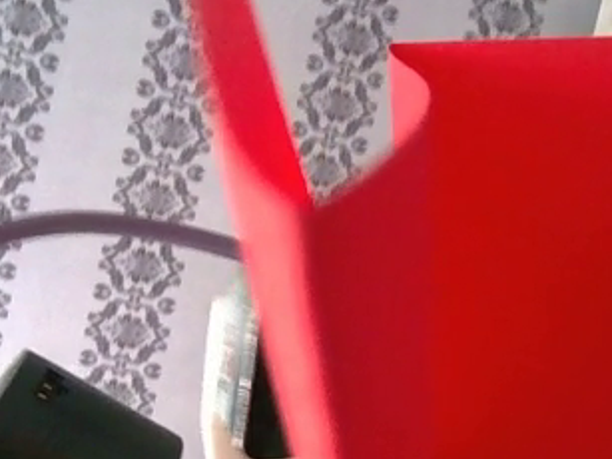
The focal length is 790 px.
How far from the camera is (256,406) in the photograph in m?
0.165

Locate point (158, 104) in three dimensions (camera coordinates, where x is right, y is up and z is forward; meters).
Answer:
(-0.119, 0.100, 0.685)

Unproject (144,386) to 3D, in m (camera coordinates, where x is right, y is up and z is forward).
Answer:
(-0.141, -0.140, 0.706)

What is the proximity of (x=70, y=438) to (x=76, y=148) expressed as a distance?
49.3cm

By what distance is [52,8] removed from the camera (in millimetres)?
675

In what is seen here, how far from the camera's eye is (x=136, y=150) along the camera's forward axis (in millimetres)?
685

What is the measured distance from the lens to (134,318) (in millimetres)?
703

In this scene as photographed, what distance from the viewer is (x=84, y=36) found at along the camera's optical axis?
678mm

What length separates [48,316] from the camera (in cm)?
69.4

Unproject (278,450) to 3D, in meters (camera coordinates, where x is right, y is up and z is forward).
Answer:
(-0.006, -0.048, 0.169)

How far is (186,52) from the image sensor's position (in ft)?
2.248

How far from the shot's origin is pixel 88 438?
0.727ft

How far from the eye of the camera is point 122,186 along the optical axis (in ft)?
2.251
